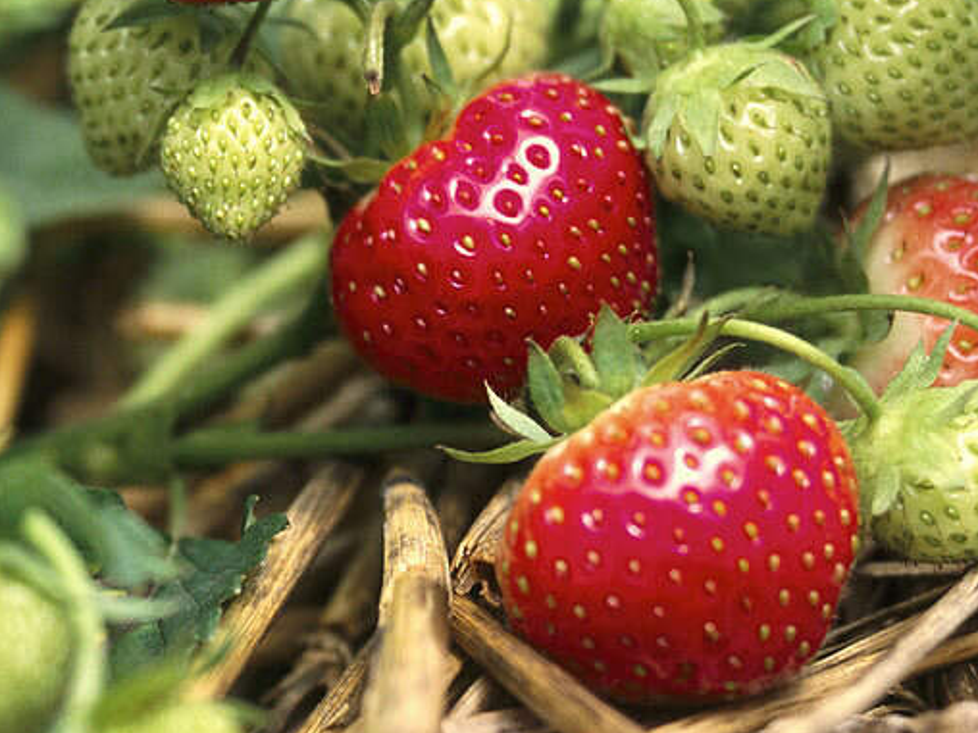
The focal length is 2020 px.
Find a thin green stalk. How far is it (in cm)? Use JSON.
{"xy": [328, 443], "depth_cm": 22.4}
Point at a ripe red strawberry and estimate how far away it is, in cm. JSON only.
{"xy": [684, 541], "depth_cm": 18.2}
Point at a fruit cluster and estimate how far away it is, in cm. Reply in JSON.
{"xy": [591, 185], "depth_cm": 20.8}
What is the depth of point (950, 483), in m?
0.193
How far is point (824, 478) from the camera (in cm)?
18.7
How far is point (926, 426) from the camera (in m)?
0.197
